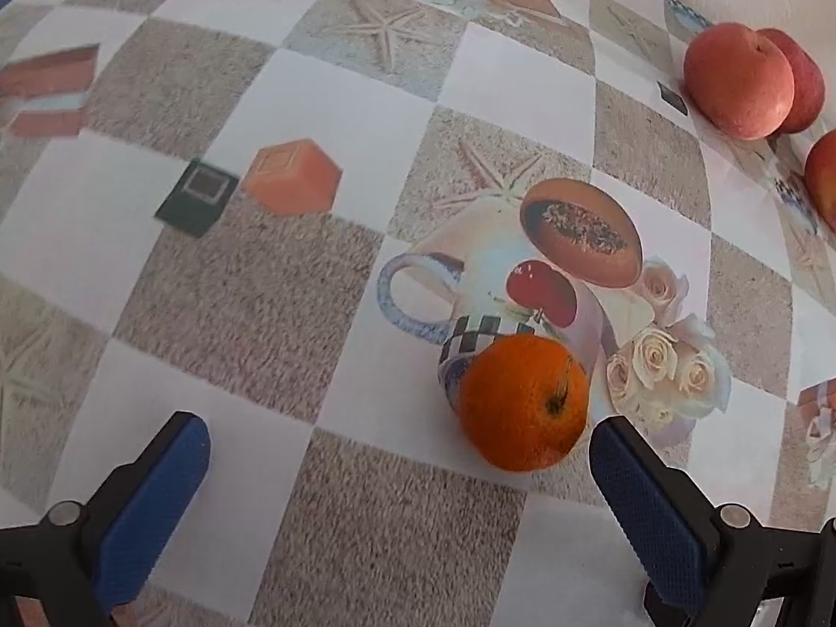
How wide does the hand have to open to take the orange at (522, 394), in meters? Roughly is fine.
About 0.03 m
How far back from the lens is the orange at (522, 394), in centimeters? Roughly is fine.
About 11 cm
